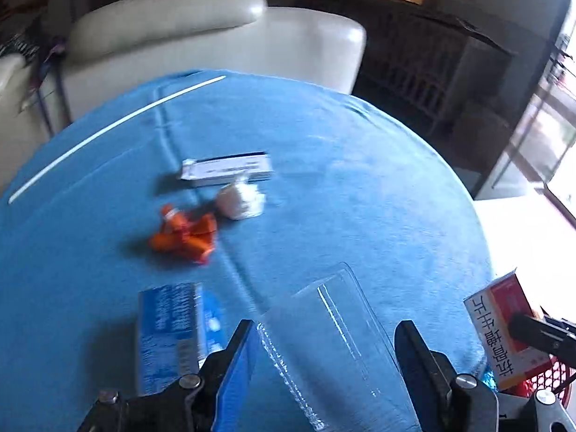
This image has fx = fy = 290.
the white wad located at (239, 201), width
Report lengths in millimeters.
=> 47
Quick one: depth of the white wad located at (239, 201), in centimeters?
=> 27.8
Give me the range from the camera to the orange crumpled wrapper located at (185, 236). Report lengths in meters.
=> 0.255
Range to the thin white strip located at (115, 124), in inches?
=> 16.0
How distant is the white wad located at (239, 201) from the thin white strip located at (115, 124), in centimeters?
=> 39.8
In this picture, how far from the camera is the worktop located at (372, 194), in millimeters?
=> 378
